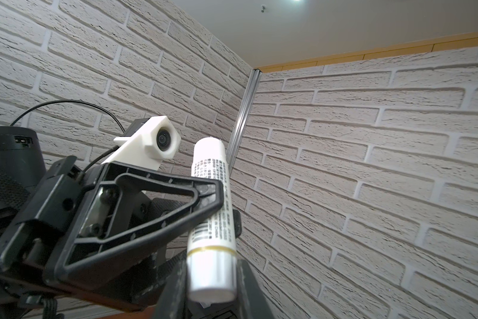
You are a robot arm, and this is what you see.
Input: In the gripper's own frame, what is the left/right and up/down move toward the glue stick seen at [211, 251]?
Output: left: 0.2 cm, then up: 1.3 cm
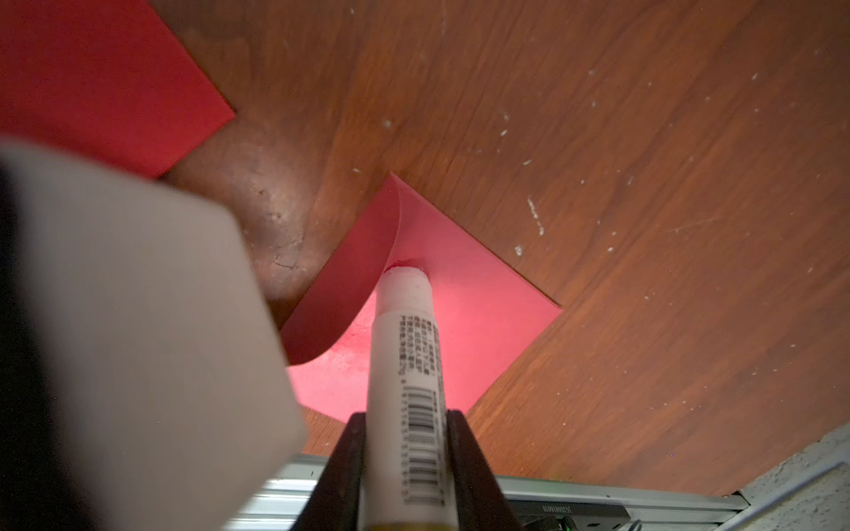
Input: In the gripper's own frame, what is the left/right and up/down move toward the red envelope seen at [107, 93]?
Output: left: 8.6 cm, then up: 9.0 cm
